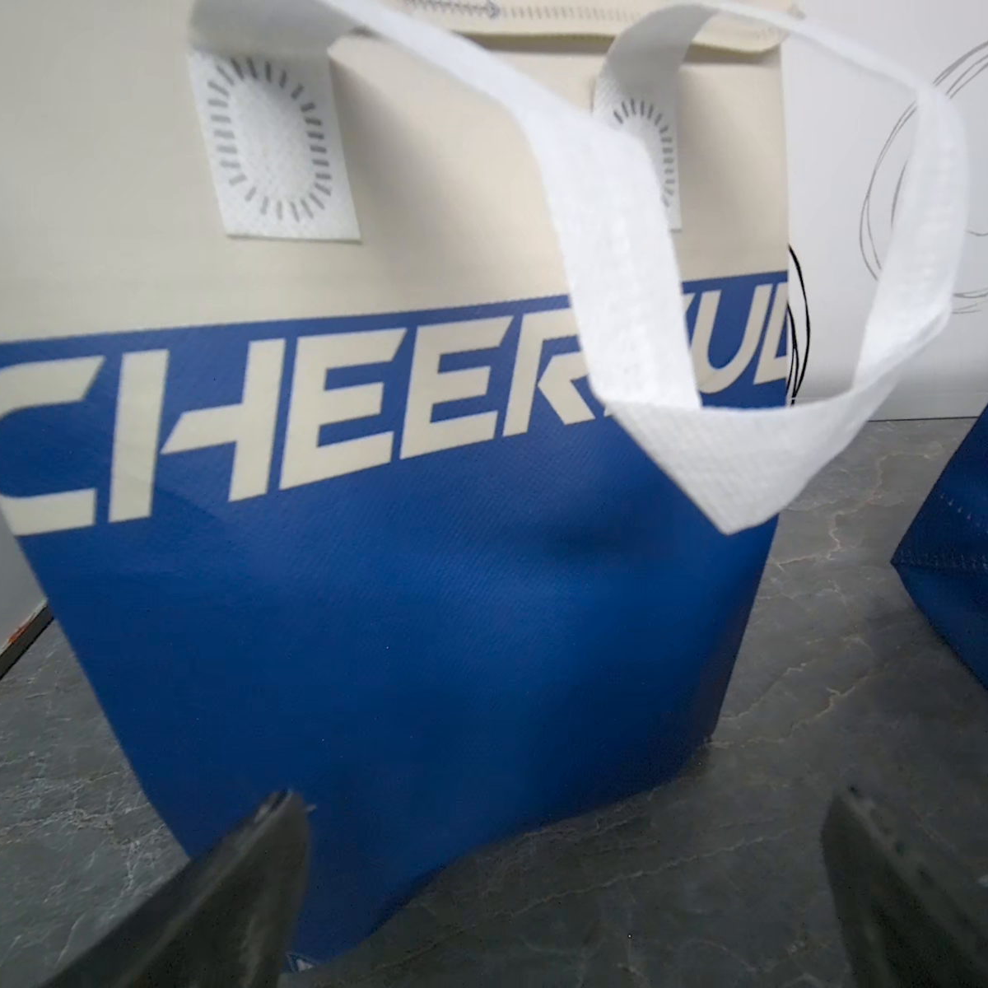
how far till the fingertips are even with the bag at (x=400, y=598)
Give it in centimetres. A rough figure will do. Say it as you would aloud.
four centimetres
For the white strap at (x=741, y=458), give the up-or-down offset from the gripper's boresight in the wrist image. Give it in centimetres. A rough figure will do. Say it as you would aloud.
up by six centimetres
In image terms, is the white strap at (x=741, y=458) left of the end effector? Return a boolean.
false
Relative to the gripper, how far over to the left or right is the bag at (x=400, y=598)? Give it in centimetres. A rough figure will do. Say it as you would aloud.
left by four centimetres
